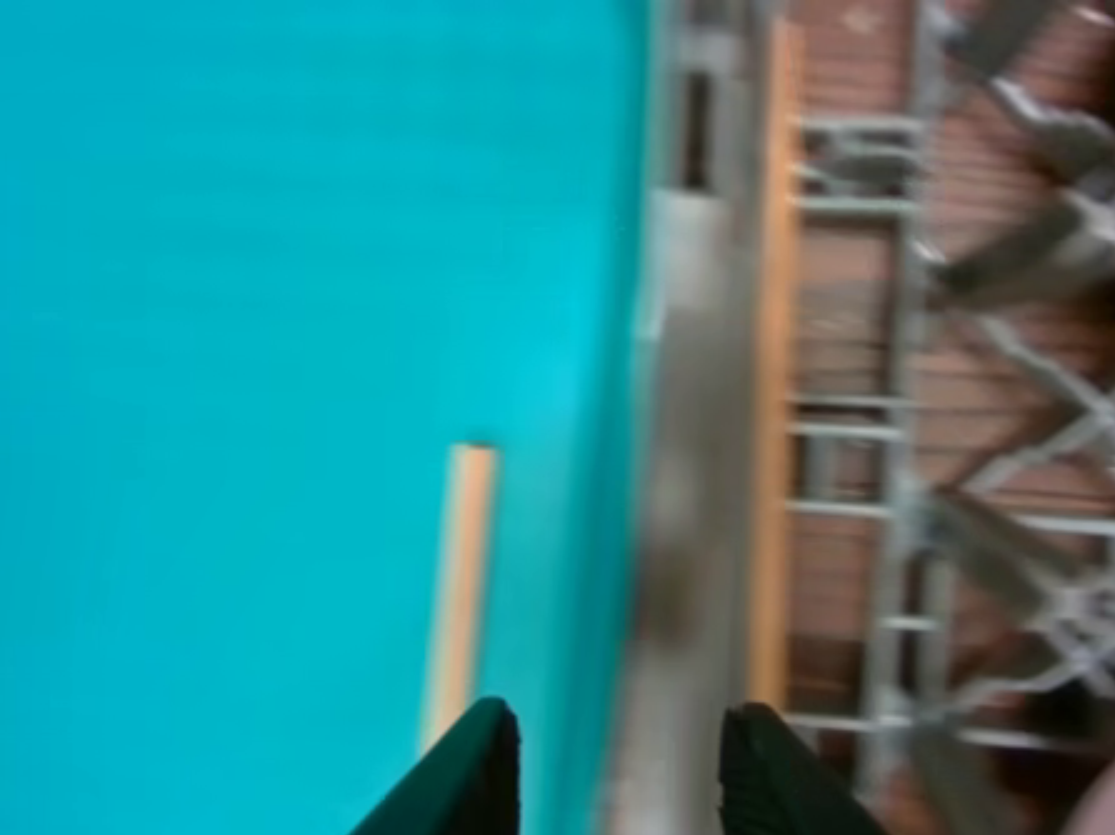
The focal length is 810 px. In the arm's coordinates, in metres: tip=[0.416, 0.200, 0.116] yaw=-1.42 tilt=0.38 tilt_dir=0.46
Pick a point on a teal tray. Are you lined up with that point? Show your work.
Teal tray: pixel (233, 233)
Where the gripper would land: (671, 559)
Gap right in the picture ≈ -0.127 m
Gap up in the picture ≈ 0.085 m
Picture right, in the arm's axes = (cos(yaw), sin(yaw)) = (cos(-1.42), sin(-1.42)) = (0.150, -0.989)
Picture up, in the arm's axes = (-sin(yaw), cos(yaw)) = (0.989, 0.150)
Move = gap right · picture right + gap up · picture up = -0.127 · (0.150, -0.989) + 0.085 · (0.989, 0.150) = (0.065, 0.138) m
Goal = tip + move = (0.416, 0.200) + (0.065, 0.138) = (0.481, 0.338) m
Length of the move = √(0.065² + 0.138²) = 0.153 m
Lined up (within 0.02 m)? 0.153 ≥ 0.02, so no
